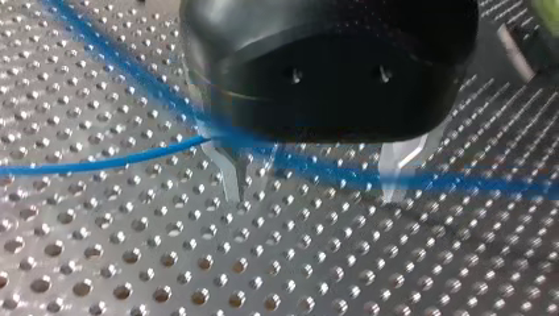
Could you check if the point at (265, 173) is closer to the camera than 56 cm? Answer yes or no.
yes

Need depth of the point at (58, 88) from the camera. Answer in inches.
The point at (58, 88) sits about 11.2 in away.

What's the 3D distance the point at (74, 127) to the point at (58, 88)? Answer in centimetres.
That's roughly 3.9 cm.

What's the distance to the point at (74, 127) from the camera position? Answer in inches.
The camera is 10.5 in from the point at (74, 127).

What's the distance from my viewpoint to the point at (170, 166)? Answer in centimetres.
Depth: 26.6 cm.

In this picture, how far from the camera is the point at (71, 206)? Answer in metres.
I'd estimate 0.234 m.

